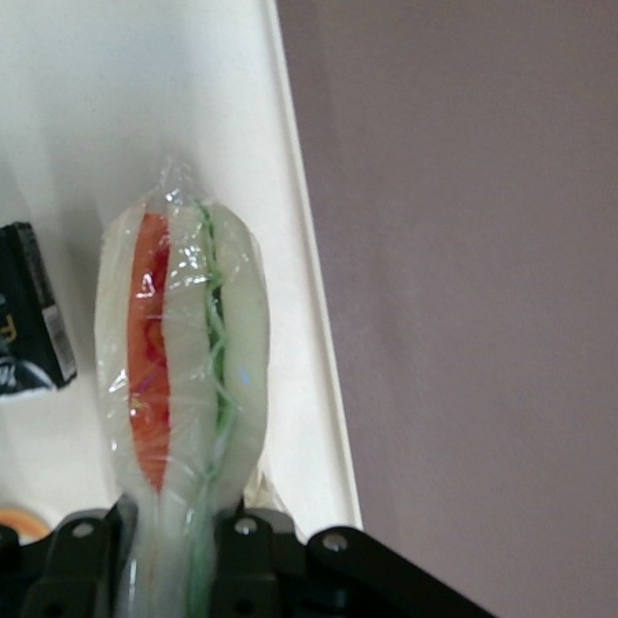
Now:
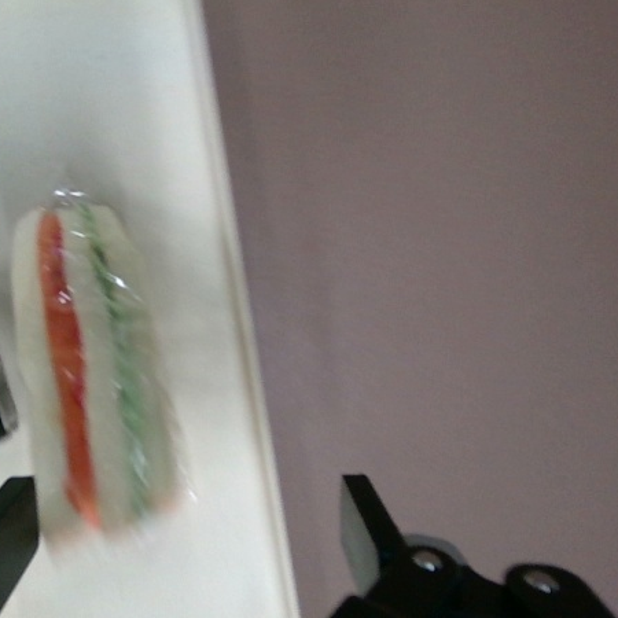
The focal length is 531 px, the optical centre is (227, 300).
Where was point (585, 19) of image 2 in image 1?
out of view
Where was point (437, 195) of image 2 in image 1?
[531, 126]
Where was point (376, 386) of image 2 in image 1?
[456, 340]
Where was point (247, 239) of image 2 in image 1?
[316, 179]
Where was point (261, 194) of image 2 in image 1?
[331, 128]
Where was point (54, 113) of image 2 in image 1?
[109, 44]
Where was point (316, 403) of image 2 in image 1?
[389, 357]
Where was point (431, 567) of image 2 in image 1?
on the gripper
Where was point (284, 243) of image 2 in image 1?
[357, 183]
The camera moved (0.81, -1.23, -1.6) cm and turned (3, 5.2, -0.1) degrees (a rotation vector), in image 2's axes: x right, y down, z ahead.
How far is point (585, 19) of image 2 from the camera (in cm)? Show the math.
In image 1: out of view, so can't triangulate
Estimated depth ≈ 26.6 cm
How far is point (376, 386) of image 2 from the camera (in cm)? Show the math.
In image 1: (456, 340)
Lens distortion: small
With the camera's turn undone = (456, 340) rotated by (-3, -5.2, 0.1) degrees = (402, 367)
Disparity in x = 402 - 376 = 26 px
Pixels from centre = 402 - 227 = 175 px
Depth = (focal length * move right - pixels from centre * move ahead) / disparity = (531 * 0.81 - 175 * (-1.6)) / 26 = (430.11 - (-280)) / 26 = 710.11 / 26 = 27.3 cm
